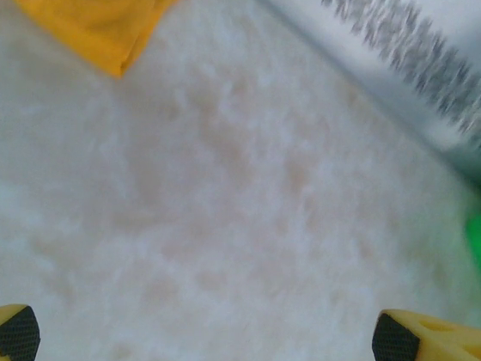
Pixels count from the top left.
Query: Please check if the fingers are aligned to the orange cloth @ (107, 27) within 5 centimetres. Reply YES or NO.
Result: NO.
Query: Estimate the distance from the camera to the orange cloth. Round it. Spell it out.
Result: Twenty-seven centimetres.
